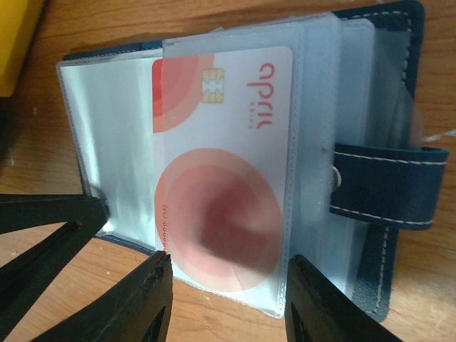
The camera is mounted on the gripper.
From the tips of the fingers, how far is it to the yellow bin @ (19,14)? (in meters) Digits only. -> 0.141
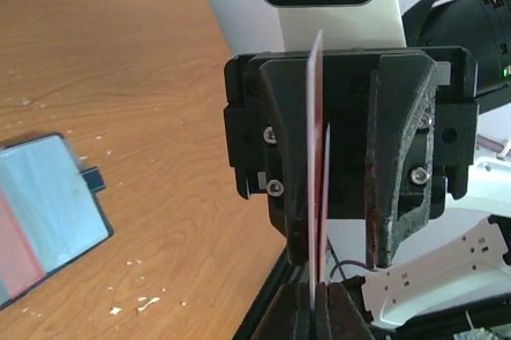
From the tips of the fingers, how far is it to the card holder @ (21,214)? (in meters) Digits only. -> 0.308
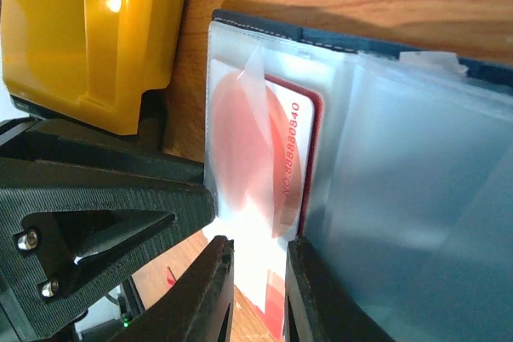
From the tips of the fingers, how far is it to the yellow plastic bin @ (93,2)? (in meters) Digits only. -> 0.113
